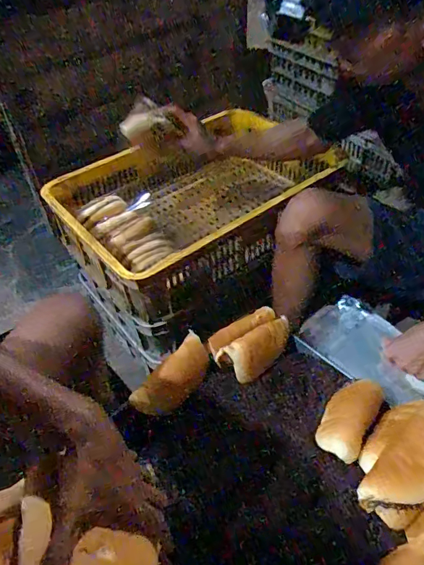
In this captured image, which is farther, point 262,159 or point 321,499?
point 262,159

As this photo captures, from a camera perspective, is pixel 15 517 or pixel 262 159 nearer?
pixel 15 517

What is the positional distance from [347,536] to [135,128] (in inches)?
32.09

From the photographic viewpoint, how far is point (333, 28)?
38.69 inches

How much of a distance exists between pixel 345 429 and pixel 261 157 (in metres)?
0.760

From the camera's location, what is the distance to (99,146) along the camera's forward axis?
3.316 ft

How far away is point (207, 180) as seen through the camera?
1185mm

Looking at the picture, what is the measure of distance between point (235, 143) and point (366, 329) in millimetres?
575

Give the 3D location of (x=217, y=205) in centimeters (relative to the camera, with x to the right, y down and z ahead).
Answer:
(1.6, -20.4, 113.6)

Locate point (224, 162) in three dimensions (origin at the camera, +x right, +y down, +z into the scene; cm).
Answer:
(3.4, -32.0, 114.9)

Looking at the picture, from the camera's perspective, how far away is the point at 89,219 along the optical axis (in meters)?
1.011

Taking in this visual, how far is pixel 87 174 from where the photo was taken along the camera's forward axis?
3.372 feet

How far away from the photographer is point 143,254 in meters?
0.889

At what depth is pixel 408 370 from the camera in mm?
709

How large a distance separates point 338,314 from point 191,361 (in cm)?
33.8

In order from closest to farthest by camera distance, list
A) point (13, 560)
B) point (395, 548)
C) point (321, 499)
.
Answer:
point (13, 560), point (395, 548), point (321, 499)

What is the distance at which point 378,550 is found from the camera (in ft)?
1.799

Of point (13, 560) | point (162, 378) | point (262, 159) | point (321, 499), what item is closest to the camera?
point (13, 560)

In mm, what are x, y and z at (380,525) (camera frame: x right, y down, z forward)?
(224, 324, 570)

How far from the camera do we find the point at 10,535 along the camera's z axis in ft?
1.265

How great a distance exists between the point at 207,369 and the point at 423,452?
33.5cm

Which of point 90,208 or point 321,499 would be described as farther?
point 90,208

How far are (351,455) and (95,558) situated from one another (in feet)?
1.214
